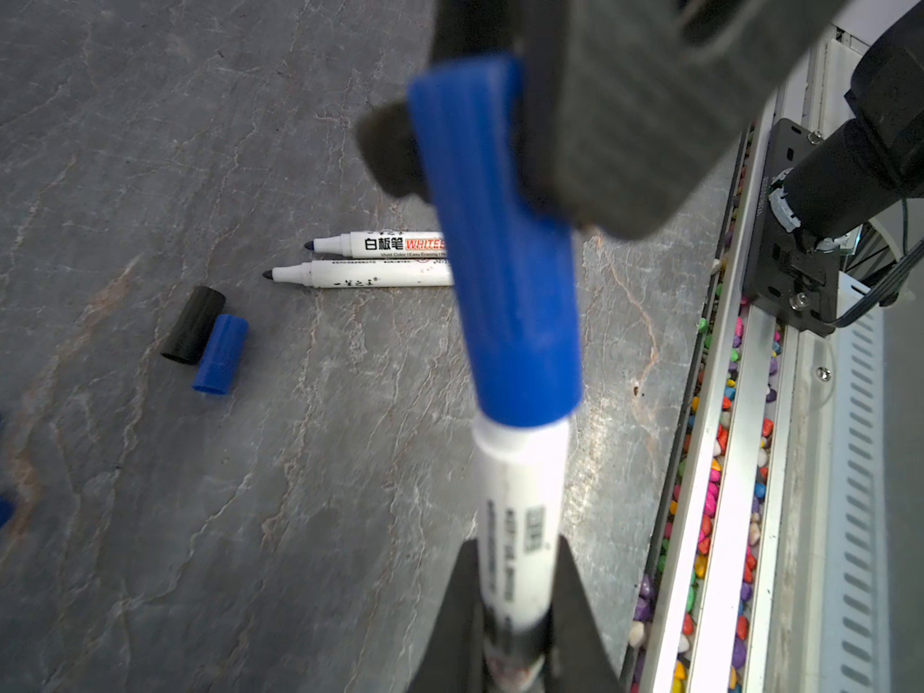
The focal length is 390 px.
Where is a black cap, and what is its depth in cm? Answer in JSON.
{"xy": [189, 338], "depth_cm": 17.8}
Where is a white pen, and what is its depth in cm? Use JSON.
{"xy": [320, 272], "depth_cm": 20.3}
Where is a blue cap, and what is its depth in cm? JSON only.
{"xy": [231, 328], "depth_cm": 18.4}
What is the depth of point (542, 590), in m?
0.063
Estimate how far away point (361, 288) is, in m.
0.217
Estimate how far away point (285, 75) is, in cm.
25.5
